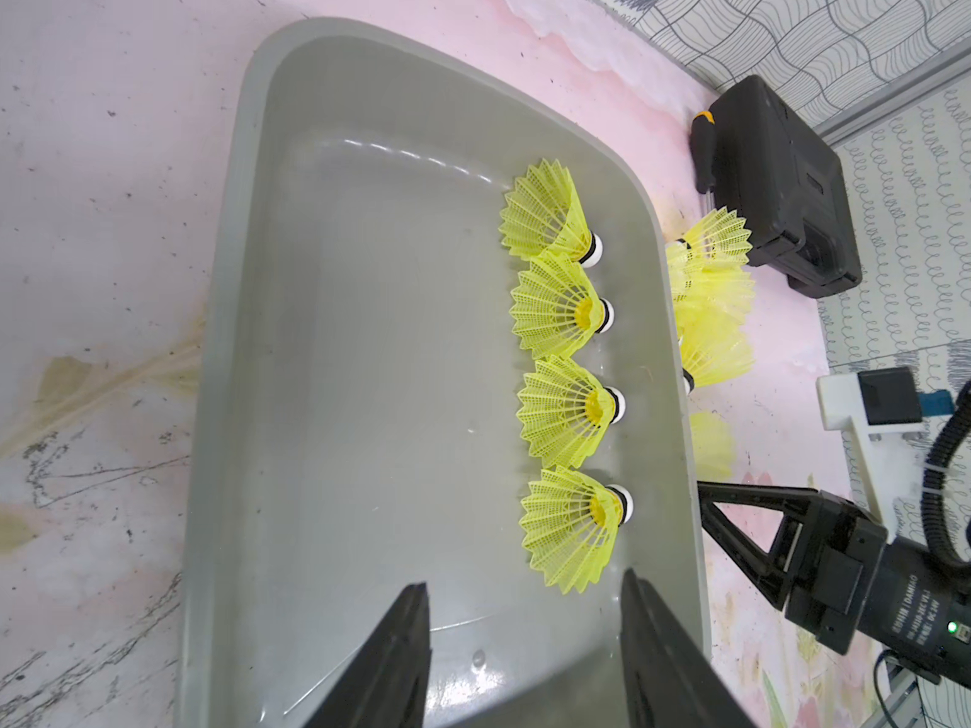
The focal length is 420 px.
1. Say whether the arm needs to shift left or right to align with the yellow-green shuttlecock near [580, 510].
right
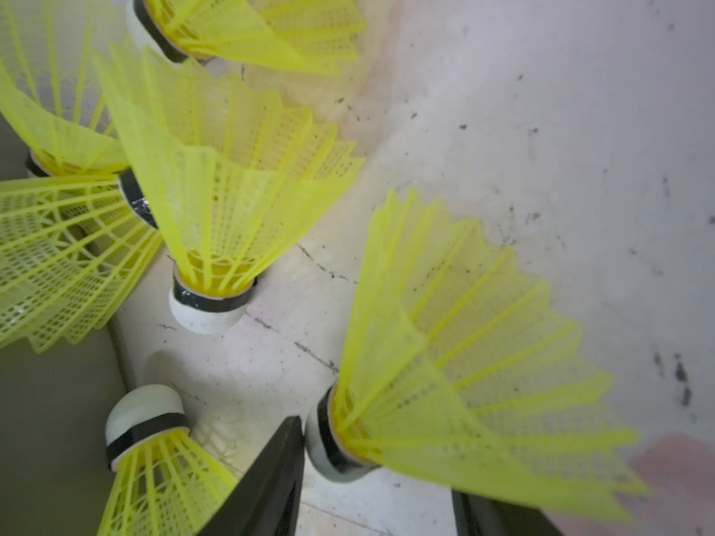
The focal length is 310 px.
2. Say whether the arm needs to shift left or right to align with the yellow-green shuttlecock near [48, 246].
left
